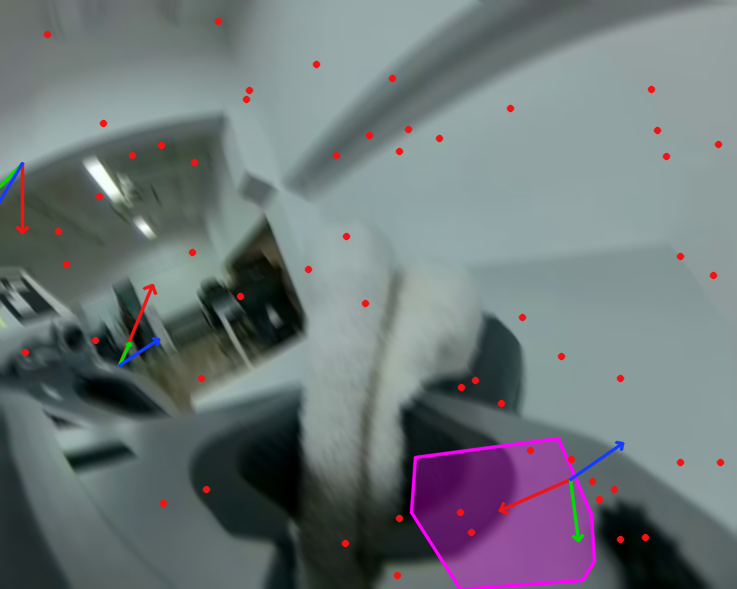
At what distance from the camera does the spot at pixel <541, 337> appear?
14.6 in
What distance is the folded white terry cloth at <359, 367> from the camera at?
3.0 in
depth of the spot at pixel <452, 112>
24.9 in
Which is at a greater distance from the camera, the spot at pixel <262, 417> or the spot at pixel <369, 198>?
The spot at pixel <369, 198>
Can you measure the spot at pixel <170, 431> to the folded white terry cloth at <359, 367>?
2.4 in
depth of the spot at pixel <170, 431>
2.0 in
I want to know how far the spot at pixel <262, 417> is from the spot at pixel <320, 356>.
1.1 in
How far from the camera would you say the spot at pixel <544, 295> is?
19.0 in
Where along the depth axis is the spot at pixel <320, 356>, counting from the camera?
3.0 in
